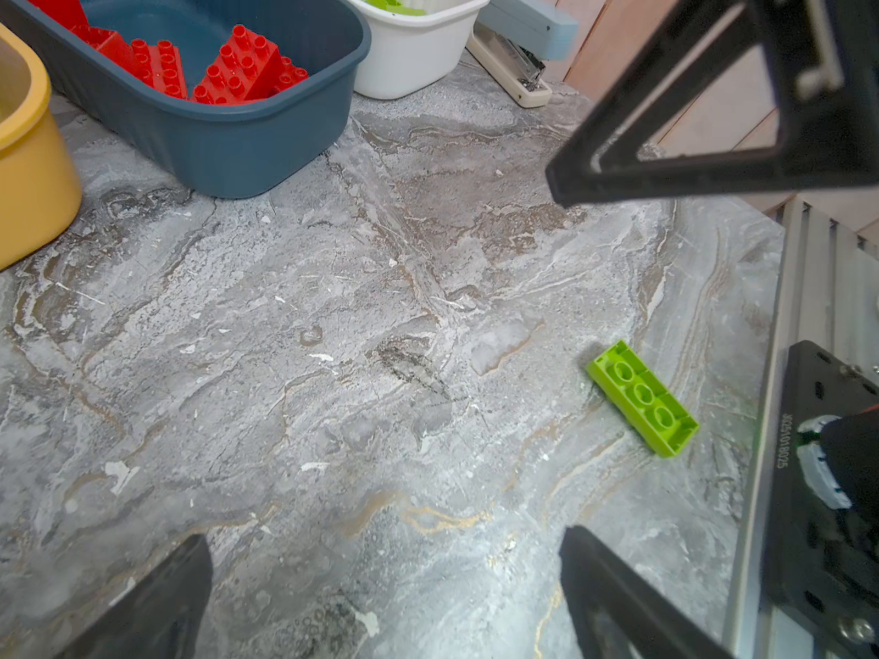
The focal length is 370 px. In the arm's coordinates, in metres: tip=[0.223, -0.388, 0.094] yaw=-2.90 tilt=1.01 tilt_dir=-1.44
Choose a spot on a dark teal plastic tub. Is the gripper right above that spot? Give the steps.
Dark teal plastic tub: pixel (229, 152)
Where the gripper would land: (349, 563)
Offset right in the image ~ -0.078 m
Offset up in the image ~ 0.183 m
Image right, in the arm's axes = (cos(yaw), sin(yaw)) = (cos(-2.90), sin(-2.90)) = (-0.971, -0.239)
Image up, in the arm's axes = (-sin(yaw), cos(yaw)) = (0.239, -0.971)
Move = offset right * image right + offset up * image up = -0.078 * (-0.971, -0.239) + 0.183 * (0.239, -0.971) = (0.119, -0.159) m
New position = tip + move = (0.223, -0.388) + (0.119, -0.159) = (0.342, -0.547) m
Length of the move = sqrt(0.119**2 + (-0.159)**2) = 0.199 m
Lined up (within 0.02 m)? 0.199 >= 0.02, so no
